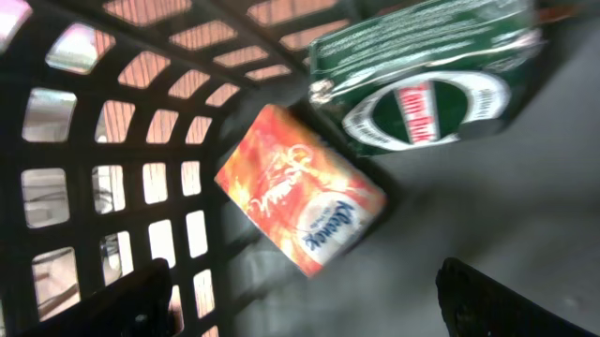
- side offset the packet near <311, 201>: right by 0.5 centimeters
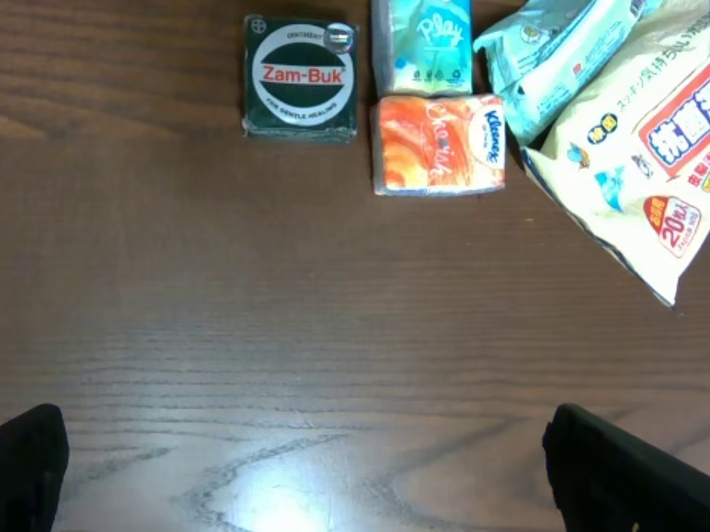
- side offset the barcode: right by 19.0 centimeters
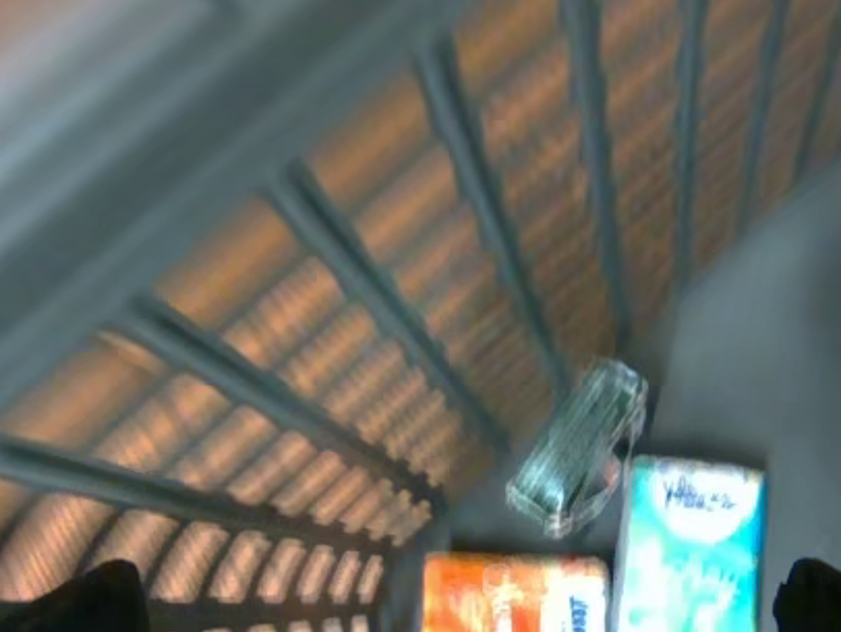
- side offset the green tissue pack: right by 8.8 centimeters
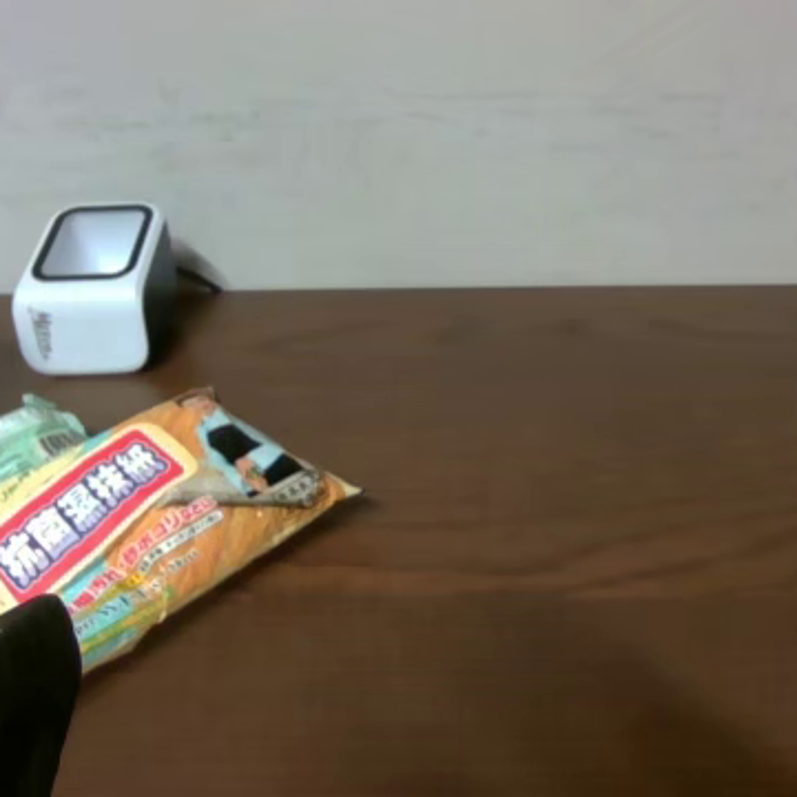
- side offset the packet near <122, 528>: left by 12.9 centimeters
